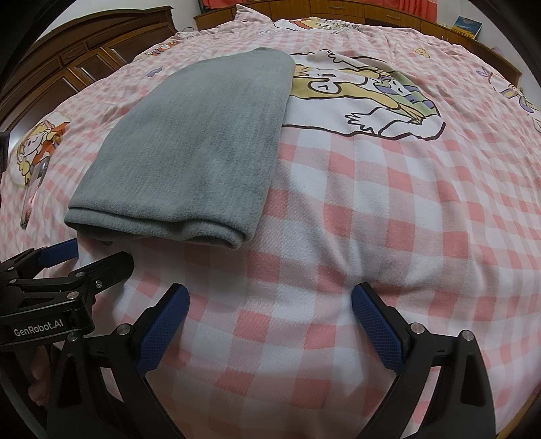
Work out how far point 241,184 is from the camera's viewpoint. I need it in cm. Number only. 8.3
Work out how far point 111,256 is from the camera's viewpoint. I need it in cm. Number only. 10.5
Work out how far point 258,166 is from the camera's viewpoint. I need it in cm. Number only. 8.8
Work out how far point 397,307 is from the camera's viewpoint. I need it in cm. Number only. 8.7
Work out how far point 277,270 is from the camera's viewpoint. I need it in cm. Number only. 9.6
